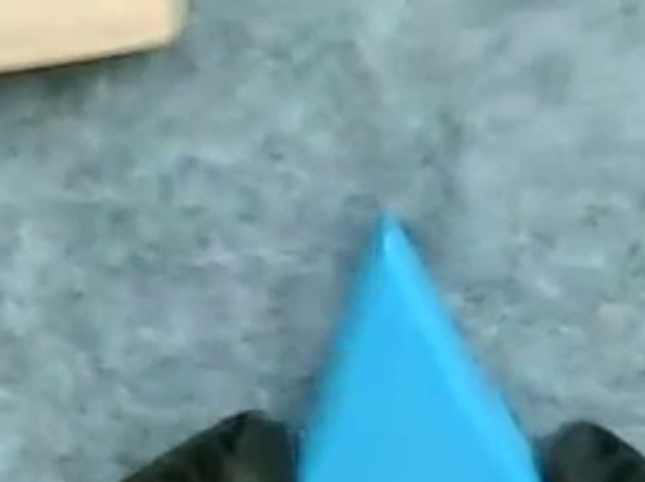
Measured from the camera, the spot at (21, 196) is 10.4 centimeters away.
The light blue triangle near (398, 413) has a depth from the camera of 10.5 centimeters.
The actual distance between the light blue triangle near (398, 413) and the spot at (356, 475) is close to 0.8 centimeters.
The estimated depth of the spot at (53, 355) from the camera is 11.2 centimeters.
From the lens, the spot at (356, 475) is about 10.8 centimeters away.
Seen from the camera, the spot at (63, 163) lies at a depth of 10.3 centimeters.
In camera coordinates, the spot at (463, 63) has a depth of 9.7 centimeters.
